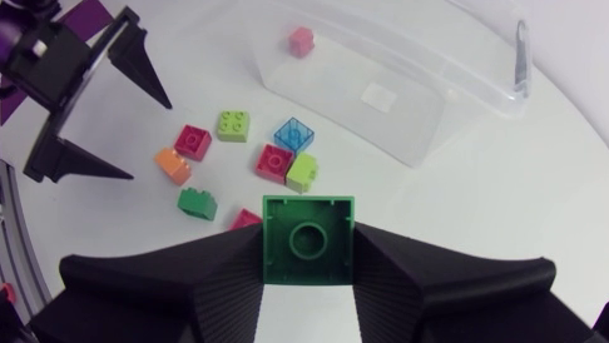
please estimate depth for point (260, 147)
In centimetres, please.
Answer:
32 cm
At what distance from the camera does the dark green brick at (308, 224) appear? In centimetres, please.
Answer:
10 cm
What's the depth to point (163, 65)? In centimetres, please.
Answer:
38 cm
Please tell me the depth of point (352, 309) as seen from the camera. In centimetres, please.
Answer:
26 cm
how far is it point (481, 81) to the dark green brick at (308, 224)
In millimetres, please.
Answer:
145 mm
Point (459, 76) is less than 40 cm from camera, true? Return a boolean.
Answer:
true
